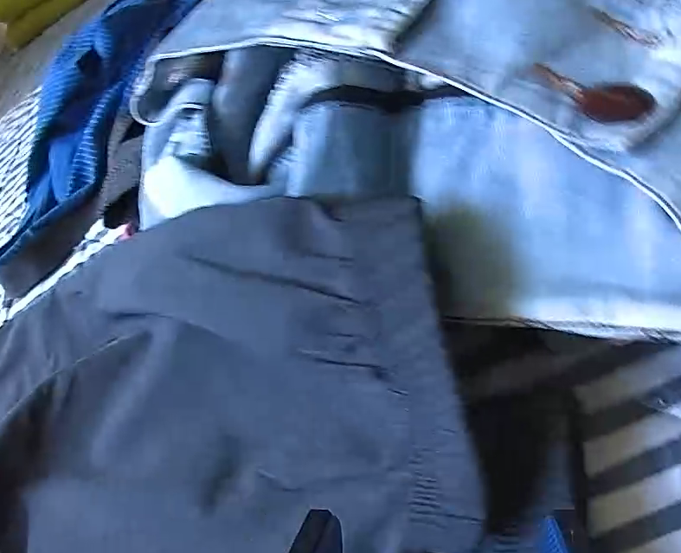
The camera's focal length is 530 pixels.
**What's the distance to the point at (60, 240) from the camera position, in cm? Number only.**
37.0

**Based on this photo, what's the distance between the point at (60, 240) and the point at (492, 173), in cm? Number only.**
33.9

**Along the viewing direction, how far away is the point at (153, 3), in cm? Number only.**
37.7

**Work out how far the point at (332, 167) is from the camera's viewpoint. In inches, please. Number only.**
6.9

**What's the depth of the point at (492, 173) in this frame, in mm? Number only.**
157

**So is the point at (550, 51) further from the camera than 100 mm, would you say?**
yes

